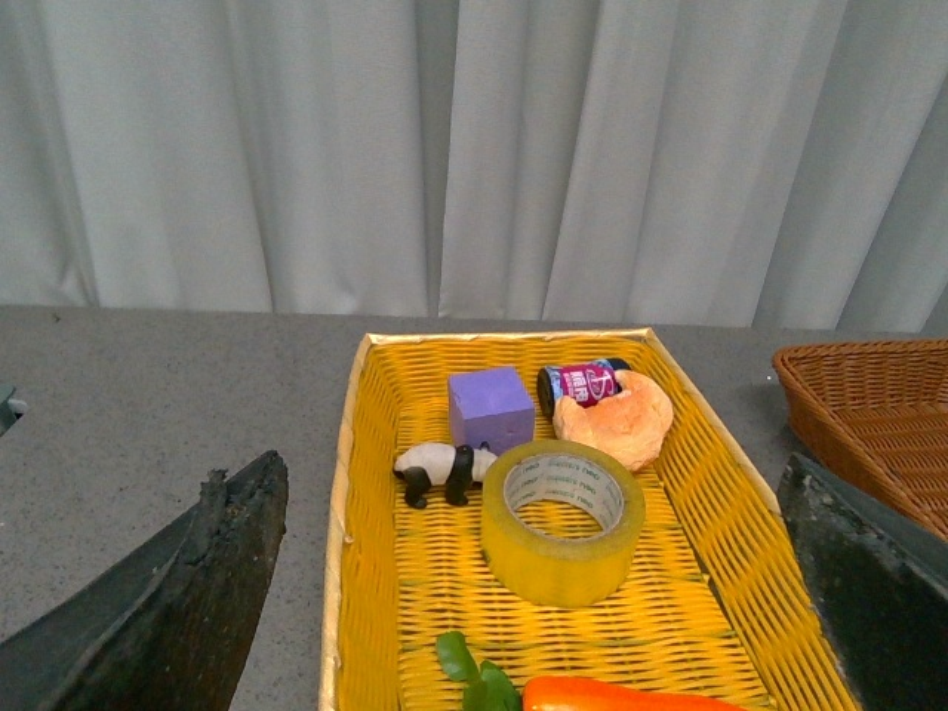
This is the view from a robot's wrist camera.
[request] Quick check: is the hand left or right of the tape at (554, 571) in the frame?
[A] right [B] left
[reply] B
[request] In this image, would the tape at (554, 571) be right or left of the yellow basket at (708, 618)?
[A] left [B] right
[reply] A
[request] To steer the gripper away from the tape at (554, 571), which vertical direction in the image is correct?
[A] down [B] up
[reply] B
